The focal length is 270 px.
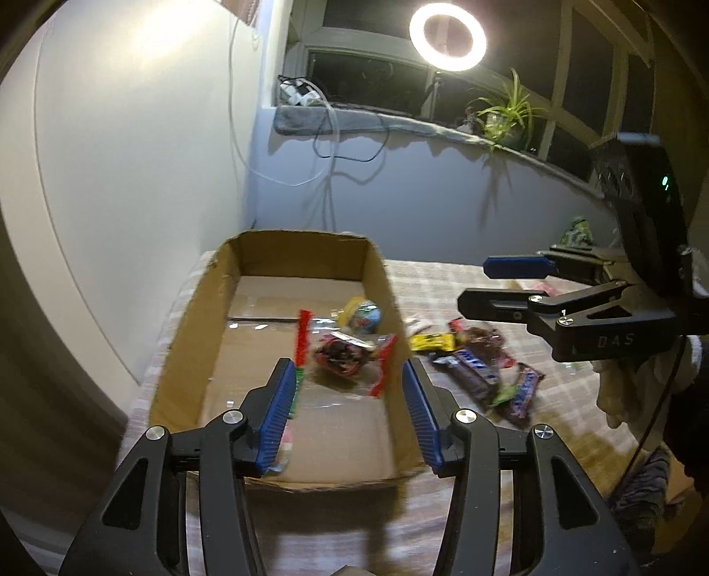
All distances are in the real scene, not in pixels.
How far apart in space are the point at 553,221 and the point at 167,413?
1174 mm

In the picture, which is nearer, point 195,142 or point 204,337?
point 204,337

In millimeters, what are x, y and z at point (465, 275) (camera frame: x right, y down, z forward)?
(180, -32, 401)

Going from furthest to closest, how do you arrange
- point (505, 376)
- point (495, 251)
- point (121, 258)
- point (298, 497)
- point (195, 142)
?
point (495, 251) > point (195, 142) > point (505, 376) > point (121, 258) > point (298, 497)

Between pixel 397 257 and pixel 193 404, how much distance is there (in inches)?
30.19

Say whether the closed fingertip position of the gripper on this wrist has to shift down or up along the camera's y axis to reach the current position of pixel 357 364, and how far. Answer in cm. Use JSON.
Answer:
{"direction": "down", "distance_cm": 2.1}

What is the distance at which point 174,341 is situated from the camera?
16.7cm

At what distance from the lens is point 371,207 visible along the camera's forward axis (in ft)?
2.469

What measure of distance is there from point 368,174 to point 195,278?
54.4 cm

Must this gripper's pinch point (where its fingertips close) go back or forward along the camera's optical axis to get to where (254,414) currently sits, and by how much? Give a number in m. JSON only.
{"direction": "back", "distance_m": 0.051}

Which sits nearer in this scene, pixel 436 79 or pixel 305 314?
pixel 305 314

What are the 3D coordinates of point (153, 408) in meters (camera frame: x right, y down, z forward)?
(-0.120, 0.069, 0.125)

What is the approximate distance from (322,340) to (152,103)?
0.942 feet

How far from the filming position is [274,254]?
318 millimetres

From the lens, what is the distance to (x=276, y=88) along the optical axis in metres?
0.620

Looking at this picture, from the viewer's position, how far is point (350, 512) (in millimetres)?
146

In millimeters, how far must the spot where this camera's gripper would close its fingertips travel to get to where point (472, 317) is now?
77

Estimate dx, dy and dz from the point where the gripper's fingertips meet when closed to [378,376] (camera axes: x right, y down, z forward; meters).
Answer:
(0.025, 0.036, 0.100)

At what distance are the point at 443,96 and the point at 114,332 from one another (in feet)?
3.420

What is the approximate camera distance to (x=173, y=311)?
27.2 cm

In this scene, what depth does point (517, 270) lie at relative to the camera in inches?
7.30

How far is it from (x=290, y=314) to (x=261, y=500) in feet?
0.610

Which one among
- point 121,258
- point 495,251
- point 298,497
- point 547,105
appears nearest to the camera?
point 298,497

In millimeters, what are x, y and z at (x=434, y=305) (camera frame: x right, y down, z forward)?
(107, 12, 335)

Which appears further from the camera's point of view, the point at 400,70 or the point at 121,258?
the point at 400,70

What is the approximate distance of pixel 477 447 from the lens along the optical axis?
0.199 ft

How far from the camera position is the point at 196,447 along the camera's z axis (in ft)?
0.208
